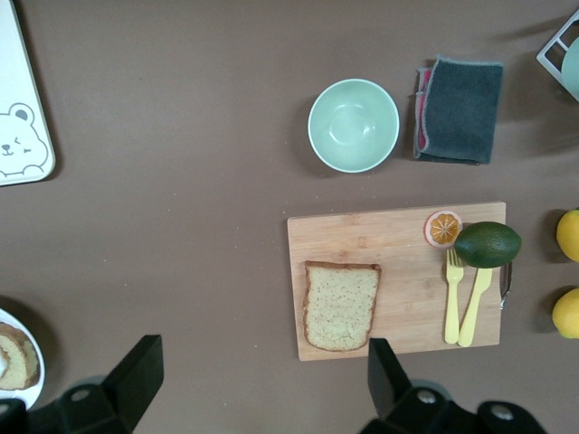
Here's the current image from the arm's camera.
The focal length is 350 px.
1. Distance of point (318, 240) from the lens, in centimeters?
53.2 centimeters
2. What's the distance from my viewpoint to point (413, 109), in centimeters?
50.6 centimeters
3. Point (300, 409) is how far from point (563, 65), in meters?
0.642 meters
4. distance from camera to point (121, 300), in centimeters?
56.4 centimeters
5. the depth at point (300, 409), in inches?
23.9 inches
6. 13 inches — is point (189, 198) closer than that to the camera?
no
